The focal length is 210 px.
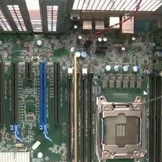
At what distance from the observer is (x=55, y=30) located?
0.30 meters

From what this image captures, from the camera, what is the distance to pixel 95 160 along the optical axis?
0.31 meters

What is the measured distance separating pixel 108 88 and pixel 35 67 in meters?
0.11

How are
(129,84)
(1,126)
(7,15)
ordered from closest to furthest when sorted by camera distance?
(7,15)
(1,126)
(129,84)

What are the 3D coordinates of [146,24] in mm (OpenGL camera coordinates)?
(98, 83, -333)

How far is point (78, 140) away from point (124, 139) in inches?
2.74

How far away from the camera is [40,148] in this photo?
30.1cm

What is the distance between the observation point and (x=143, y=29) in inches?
13.27

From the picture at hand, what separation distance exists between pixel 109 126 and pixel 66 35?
5.91 inches

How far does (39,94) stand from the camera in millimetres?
307

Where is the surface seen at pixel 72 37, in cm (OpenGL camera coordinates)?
(-1.3, 6.4, -32.2)

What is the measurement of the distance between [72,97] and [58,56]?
6.4 centimetres

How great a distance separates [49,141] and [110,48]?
0.550ft

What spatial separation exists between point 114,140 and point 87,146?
1.63 inches

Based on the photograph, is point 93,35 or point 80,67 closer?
point 93,35

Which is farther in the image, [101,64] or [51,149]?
[101,64]

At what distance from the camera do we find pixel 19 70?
306 mm

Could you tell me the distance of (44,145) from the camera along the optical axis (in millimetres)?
302

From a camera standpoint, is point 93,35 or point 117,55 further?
point 117,55

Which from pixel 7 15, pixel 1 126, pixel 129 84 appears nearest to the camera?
pixel 7 15

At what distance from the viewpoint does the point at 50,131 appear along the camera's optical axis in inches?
12.01

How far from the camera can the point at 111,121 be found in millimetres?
316

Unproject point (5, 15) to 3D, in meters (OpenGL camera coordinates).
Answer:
(-0.088, 0.075, -0.244)
